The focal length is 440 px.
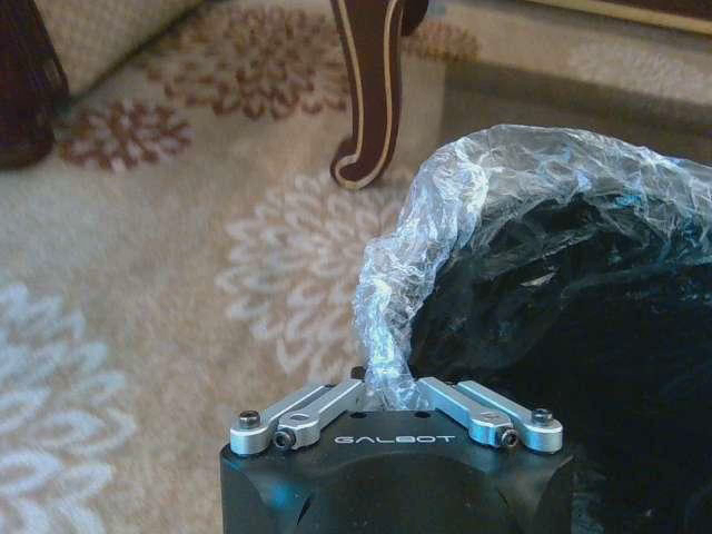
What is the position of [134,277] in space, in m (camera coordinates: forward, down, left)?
(0.570, 0.002, 0.297)

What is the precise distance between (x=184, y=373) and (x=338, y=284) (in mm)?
224

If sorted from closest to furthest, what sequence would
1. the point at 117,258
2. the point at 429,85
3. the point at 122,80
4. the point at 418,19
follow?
1. the point at 117,258
2. the point at 122,80
3. the point at 429,85
4. the point at 418,19

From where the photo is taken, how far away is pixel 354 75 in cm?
60.7

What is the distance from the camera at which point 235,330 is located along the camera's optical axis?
0.535 m

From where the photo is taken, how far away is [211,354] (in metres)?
0.511

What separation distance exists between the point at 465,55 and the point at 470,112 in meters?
0.320

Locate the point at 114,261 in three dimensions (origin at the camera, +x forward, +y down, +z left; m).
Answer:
(0.583, -0.019, 0.331)

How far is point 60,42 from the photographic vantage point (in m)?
0.682

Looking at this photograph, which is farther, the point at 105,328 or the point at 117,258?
the point at 117,258

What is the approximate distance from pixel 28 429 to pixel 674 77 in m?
1.640

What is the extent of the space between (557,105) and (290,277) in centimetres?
82.5

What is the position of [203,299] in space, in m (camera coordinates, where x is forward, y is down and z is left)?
(0.559, 0.030, 0.202)

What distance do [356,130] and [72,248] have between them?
43.3cm

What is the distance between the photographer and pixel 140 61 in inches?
36.93

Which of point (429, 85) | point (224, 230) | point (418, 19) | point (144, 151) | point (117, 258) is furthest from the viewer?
point (418, 19)

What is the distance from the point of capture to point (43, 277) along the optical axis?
0.551 meters

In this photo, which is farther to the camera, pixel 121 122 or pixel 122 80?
pixel 122 80

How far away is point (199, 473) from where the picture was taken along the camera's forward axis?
42.6cm

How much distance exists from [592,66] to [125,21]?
46.49 inches

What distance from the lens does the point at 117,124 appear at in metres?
0.785

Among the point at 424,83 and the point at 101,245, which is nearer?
the point at 101,245

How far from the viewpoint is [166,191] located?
2.244 ft
